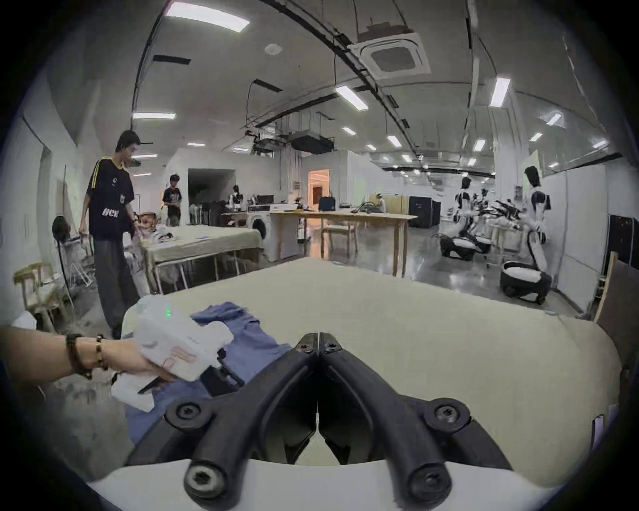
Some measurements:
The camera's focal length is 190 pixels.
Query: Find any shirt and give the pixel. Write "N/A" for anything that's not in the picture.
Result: [252, 345]
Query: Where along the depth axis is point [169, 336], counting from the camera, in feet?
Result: Approx. 0.6 ft.
